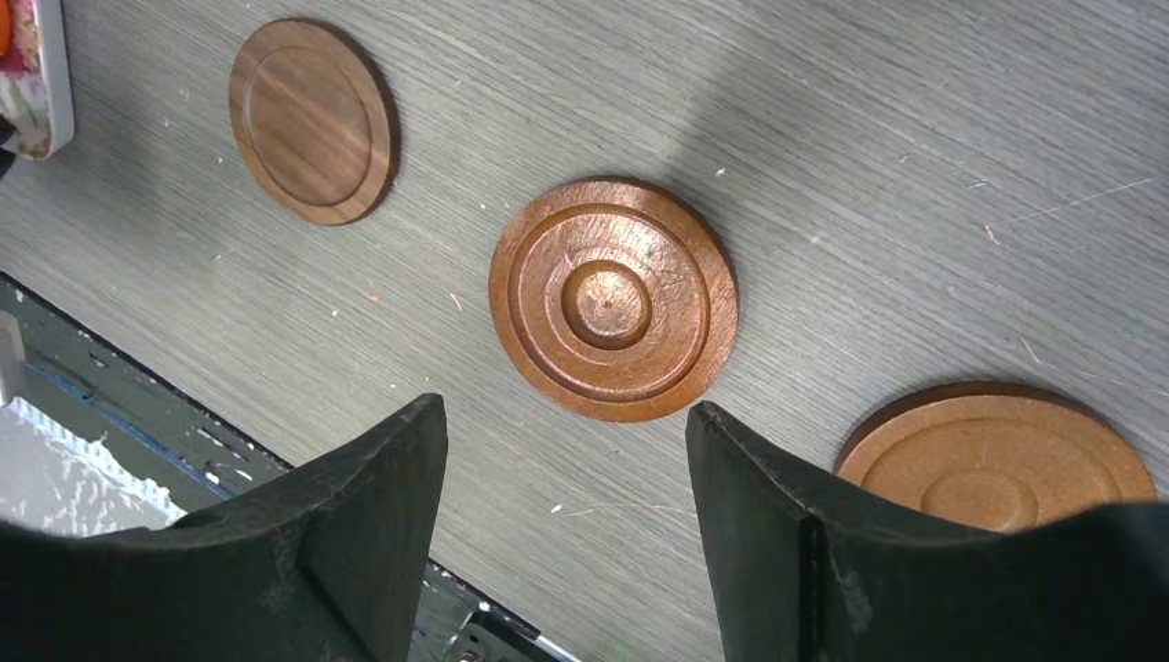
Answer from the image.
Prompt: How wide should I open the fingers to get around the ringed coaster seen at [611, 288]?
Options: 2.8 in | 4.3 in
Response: 4.3 in

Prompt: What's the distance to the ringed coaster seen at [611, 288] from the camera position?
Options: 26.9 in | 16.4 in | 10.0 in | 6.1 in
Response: 10.0 in

